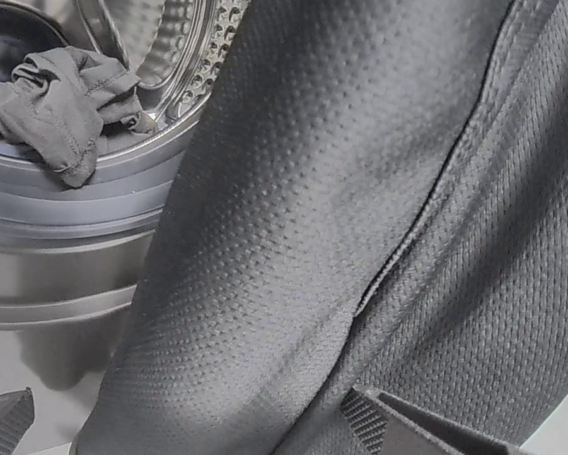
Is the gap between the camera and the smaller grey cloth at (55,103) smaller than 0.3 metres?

yes

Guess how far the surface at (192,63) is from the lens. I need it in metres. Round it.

roughly 0.47 metres

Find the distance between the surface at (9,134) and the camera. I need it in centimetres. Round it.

roughly 18 centimetres

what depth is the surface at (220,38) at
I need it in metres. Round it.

roughly 0.43 metres

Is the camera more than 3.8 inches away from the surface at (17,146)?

yes

